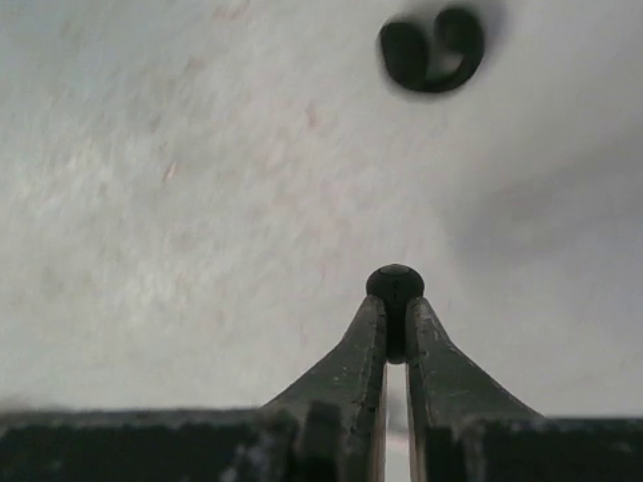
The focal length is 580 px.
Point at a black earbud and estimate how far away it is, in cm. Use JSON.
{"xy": [403, 43], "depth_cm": 14.1}
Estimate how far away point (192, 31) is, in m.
0.162
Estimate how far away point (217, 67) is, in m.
0.166
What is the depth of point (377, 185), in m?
0.173
